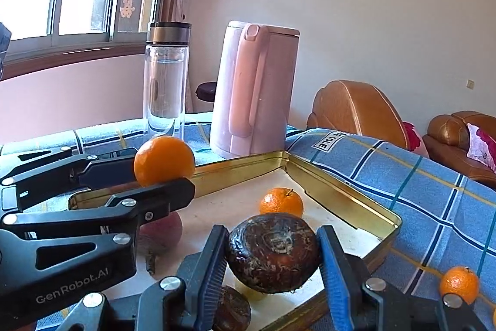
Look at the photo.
Q1. Sweeping the dark purple fruit near [273, 251] closer to the small orange fruit near [164, 159]: fingers go on which side of the dark purple fruit near [273, 251], right or left, in the camera view?
A) left
B) right
A1. B

Q2. Working rightmost-first in the camera view, which should be grasped before the other, the dark purple fruit near [273, 251] or the small orange fruit near [164, 159]?
A) the small orange fruit
B) the dark purple fruit
A2. B

